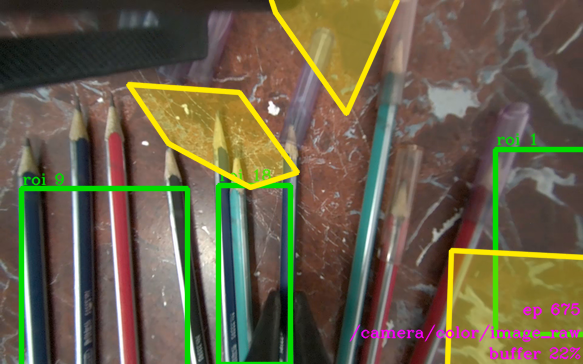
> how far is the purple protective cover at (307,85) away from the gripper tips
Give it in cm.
9.3 centimetres.
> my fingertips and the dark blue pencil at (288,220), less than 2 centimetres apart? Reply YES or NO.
NO.
